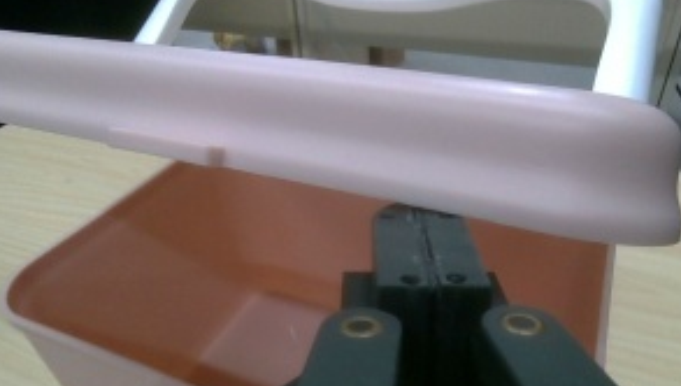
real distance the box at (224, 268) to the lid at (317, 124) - 241mm.
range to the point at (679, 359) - 288mm.
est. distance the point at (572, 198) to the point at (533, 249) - 184mm.
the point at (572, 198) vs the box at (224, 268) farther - The box at (224, 268).
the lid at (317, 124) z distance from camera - 95mm.
